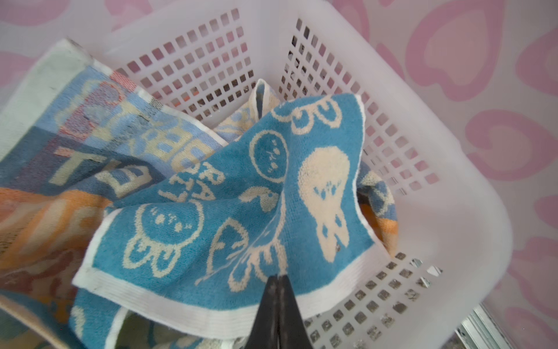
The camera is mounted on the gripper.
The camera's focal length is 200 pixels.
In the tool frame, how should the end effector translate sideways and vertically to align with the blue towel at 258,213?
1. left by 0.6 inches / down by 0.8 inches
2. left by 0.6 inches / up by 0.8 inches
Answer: 1.
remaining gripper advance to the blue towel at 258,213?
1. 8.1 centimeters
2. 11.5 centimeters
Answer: 1.
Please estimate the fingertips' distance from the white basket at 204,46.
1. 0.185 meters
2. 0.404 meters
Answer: 1.
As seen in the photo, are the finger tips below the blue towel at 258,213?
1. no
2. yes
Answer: 2.
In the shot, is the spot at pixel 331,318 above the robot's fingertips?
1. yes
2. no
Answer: 2.
